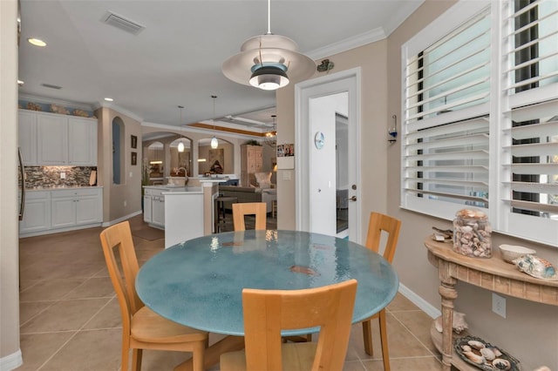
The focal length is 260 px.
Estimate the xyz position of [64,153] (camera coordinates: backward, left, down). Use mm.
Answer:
(-5418, 4393, -653)

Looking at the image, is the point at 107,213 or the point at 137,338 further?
the point at 107,213

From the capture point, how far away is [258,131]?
33.6 ft

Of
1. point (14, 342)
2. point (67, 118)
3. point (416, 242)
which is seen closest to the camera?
point (14, 342)

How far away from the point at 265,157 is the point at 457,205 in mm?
9657

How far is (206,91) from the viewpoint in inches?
190

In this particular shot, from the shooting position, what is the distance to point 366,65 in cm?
289

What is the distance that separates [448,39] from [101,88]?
5252mm

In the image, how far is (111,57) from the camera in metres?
3.41

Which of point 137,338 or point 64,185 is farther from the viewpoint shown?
point 64,185

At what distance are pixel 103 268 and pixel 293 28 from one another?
3.61 m

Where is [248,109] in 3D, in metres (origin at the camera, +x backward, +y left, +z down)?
(-6.20, 0.71, -1.79)

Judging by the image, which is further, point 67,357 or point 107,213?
point 107,213

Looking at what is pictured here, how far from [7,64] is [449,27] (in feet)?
9.63

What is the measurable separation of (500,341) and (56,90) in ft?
22.5

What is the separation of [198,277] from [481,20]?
230cm

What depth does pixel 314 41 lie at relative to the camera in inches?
118

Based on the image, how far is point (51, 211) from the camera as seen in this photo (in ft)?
16.8

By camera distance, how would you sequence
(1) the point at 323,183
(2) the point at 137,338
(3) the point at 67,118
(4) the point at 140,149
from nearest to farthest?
(2) the point at 137,338 → (1) the point at 323,183 → (3) the point at 67,118 → (4) the point at 140,149

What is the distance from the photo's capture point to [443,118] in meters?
2.03

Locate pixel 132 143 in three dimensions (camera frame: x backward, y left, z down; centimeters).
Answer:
(-685, 381, -110)

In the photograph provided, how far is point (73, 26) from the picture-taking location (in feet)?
8.86

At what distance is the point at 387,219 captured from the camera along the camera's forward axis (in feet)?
5.47
